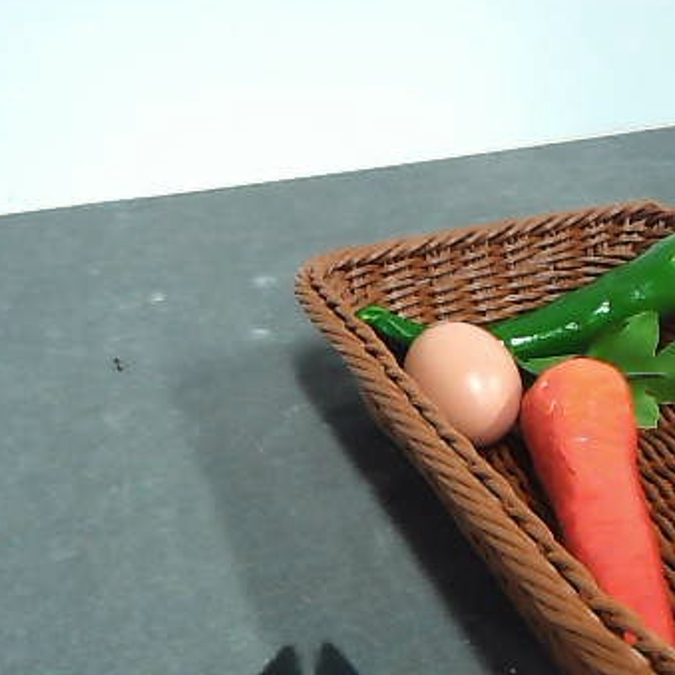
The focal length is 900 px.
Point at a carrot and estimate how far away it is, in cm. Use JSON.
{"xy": [580, 431], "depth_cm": 30.6}
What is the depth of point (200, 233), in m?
0.64
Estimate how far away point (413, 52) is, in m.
0.70
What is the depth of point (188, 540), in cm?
34.5
